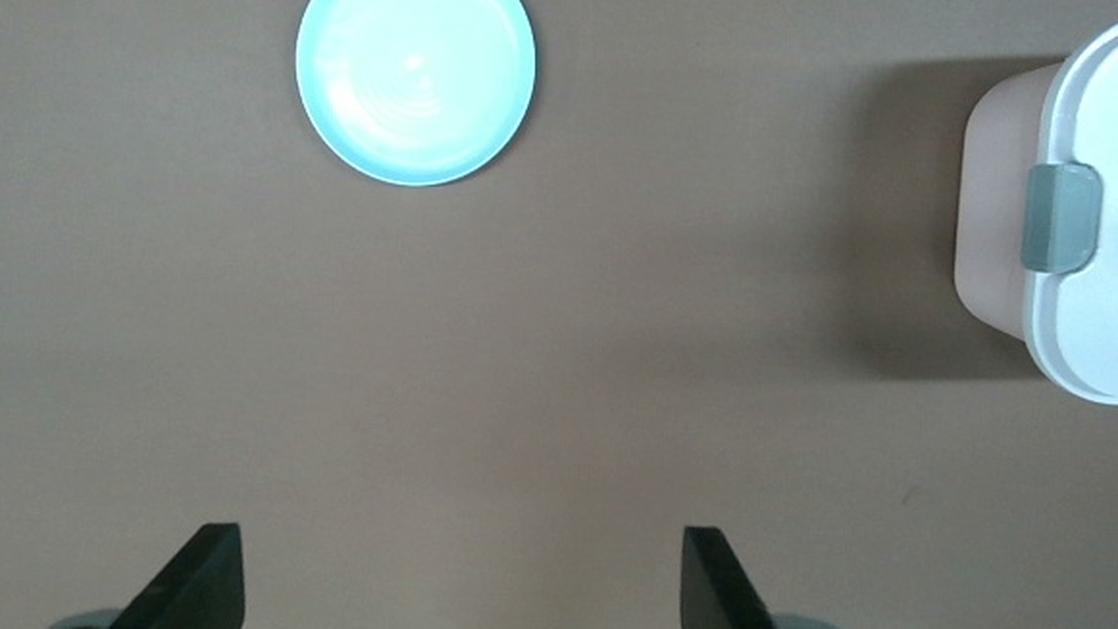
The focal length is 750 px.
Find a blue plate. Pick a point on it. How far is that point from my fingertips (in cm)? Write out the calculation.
Where the fingertips would meet: pixel (461, 569), depth: about 16.4 cm
Blue plate: pixel (414, 37), depth: about 58.1 cm
Forward = object depth - fingertip depth = 58.1 - 16.4 = 41.7 cm
Right of the fingertips: about -6.3 cm
Down from the fingertips: about -25.7 cm
Total distance = sqrt(forward^2 + right^2 + down^2) = sqrt(41.7^2 + (-6.3)^2 + (-25.7)^2) = 49.4 cm
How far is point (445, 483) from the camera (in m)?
0.650
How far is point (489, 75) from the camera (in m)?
0.582
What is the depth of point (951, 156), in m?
0.587
